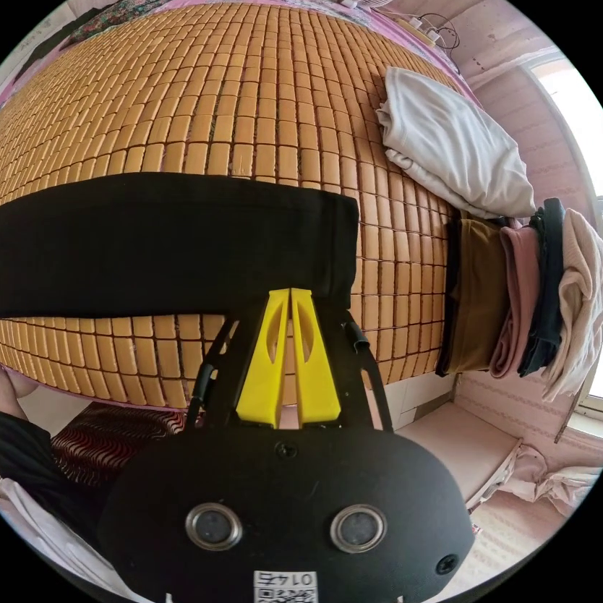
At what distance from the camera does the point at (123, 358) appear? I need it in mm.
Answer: 151mm
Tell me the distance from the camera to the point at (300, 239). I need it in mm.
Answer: 188mm
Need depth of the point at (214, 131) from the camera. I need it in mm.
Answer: 155mm
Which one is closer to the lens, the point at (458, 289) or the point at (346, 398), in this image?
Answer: the point at (346, 398)
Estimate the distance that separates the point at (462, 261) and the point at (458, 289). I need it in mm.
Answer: 41mm
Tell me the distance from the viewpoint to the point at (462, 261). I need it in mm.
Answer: 236mm
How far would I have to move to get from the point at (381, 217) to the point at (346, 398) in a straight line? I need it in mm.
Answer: 219mm
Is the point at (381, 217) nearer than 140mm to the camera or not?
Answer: no
